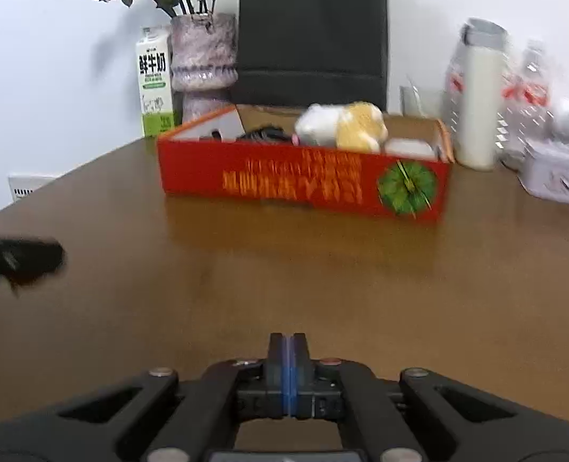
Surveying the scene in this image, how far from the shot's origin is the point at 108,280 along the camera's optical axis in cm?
30.1

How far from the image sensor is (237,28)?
25.66 inches

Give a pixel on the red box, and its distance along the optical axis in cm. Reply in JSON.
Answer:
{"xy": [302, 179], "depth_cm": 38.7}

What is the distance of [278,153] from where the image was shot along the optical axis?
379mm

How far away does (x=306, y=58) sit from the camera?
591 mm

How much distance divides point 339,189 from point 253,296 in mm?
153

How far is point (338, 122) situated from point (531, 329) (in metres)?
0.33

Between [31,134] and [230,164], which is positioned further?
[31,134]

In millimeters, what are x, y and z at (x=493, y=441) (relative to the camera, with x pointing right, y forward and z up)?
(36, 54, -36)

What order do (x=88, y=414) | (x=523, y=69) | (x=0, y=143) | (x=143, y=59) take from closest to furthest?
(x=88, y=414) < (x=523, y=69) < (x=143, y=59) < (x=0, y=143)

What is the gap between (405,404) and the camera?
0.08 m

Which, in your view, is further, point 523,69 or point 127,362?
point 523,69

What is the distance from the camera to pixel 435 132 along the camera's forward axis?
1.679ft

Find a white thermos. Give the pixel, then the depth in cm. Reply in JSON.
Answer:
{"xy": [478, 105], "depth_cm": 50.2}

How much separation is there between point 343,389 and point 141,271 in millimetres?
263

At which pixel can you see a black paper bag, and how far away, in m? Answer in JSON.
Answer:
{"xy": [311, 30], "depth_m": 0.569}

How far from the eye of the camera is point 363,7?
522 millimetres

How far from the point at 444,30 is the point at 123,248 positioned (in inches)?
23.92

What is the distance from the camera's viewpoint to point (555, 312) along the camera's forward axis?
244mm

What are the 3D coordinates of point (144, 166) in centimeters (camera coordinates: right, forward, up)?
(-21.2, 56.9, 9.9)

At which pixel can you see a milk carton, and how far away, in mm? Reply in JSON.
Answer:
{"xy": [154, 82], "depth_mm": 700}
